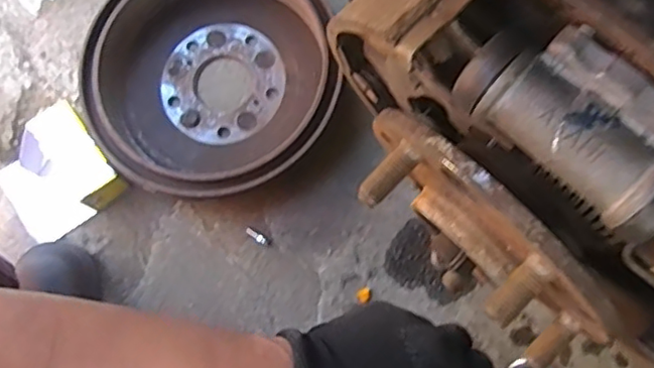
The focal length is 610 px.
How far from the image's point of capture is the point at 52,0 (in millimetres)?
696

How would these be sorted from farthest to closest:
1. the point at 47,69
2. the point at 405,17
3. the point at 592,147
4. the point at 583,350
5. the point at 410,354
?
the point at 47,69
the point at 583,350
the point at 410,354
the point at 405,17
the point at 592,147

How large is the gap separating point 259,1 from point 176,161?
0.650ft

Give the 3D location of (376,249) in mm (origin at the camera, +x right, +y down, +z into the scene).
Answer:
(51, 66, 639)

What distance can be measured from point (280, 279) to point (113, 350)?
1.141ft

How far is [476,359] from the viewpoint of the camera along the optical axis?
40.2 centimetres

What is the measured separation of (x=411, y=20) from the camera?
208 mm

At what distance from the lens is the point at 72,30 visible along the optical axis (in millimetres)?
697

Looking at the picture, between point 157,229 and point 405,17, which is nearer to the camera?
point 405,17

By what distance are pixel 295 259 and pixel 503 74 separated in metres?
0.47

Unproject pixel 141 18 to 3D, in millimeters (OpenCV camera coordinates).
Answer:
(-201, -179, 650)

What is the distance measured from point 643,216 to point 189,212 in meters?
0.53

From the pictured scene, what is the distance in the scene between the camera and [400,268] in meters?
0.64

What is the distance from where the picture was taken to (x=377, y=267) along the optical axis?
63.6 centimetres

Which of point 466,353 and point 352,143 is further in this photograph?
point 352,143

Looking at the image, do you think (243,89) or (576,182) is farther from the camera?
(243,89)

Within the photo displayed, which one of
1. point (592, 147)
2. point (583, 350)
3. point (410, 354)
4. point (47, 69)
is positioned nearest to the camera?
point (592, 147)

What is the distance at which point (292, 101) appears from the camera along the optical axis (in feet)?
2.14

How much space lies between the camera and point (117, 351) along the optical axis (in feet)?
0.97

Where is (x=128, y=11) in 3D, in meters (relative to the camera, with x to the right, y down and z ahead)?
(-0.212, -0.184, 0.640)

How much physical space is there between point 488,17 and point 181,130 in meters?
0.49

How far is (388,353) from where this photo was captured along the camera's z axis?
36.6cm

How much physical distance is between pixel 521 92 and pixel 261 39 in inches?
20.28
